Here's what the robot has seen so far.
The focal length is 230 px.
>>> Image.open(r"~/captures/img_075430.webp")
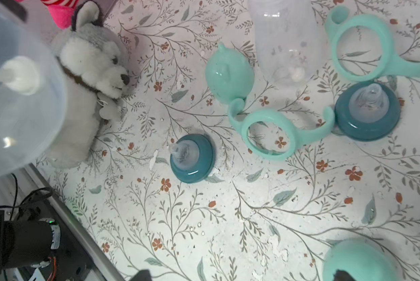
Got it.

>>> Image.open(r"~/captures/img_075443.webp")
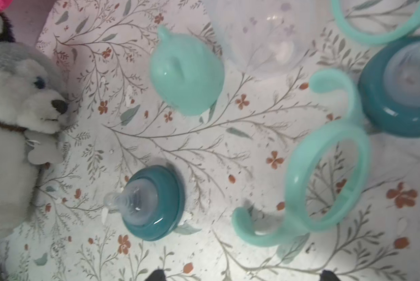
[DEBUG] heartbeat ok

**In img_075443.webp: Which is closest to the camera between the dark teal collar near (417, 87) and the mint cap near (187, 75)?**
dark teal collar

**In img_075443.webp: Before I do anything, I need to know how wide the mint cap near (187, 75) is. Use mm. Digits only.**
69

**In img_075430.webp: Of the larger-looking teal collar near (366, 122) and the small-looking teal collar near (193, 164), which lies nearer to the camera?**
larger-looking teal collar

